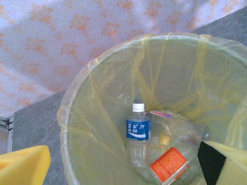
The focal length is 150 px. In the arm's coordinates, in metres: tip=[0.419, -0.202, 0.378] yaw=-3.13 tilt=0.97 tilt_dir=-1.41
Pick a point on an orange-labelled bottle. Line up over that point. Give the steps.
Orange-labelled bottle: at (170, 163)
Going straight down, the gripper lands at: (153, 168)
Offset right in the image ~ 0.039 m
Offset up in the image ~ 0.009 m
Image right, in the arm's axes = (cos(yaw), sin(yaw)) = (cos(-3.13), sin(-3.13)) = (-1.000, -0.012)
Image up, in the arm's axes = (-sin(yaw), cos(yaw)) = (0.012, -1.000)
Move = offset right * image right + offset up * image up = 0.039 * (-1.000, -0.012) + 0.009 * (0.012, -1.000) = (-0.039, -0.009) m
Target = tip + move = (0.419, -0.202) + (-0.039, -0.009) = (0.380, -0.211) m
Length of the move = sqrt((-0.039)**2 + (-0.009)**2) = 0.040 m
Lined up before the move (within 0.02 m)? 0.040 >= 0.02, so no
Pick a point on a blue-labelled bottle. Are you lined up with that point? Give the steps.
Blue-labelled bottle: at (138, 129)
Going straight down, the gripper lands at: (153, 168)
Offset right in the image ~ -0.025 m
Offset up in the image ~ 0.082 m
Image right, in the arm's axes = (cos(yaw), sin(yaw)) = (cos(-3.13), sin(-3.13)) = (-1.000, -0.012)
Image up, in the arm's axes = (-sin(yaw), cos(yaw)) = (0.012, -1.000)
Move = offset right * image right + offset up * image up = -0.025 * (-1.000, -0.012) + 0.082 * (0.012, -1.000) = (0.026, -0.082) m
Target = tip + move = (0.419, -0.202) + (0.026, -0.082) = (0.445, -0.284) m
Length of the move = sqrt(0.026**2 + (-0.082)**2) = 0.086 m
Lined up (within 0.02 m)? 0.086 >= 0.02, so no
